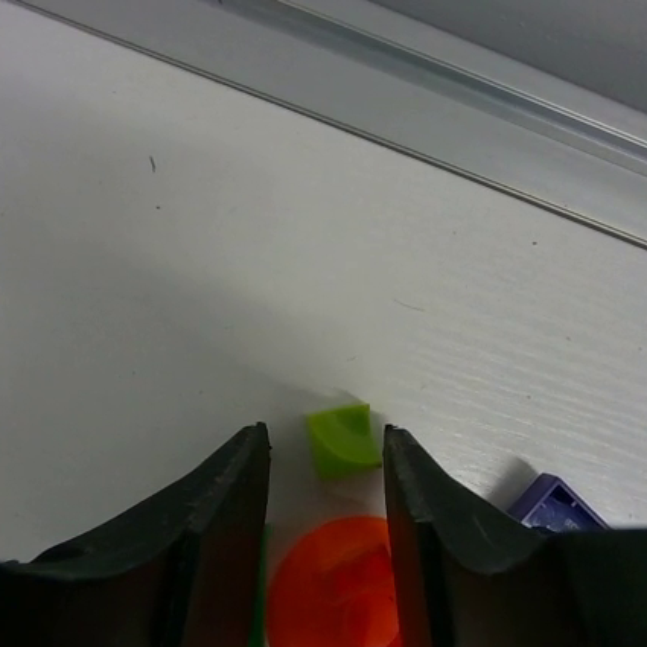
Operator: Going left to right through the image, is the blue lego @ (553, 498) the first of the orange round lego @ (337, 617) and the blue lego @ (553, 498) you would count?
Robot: no
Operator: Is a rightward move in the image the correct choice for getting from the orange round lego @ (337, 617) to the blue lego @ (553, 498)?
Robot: yes
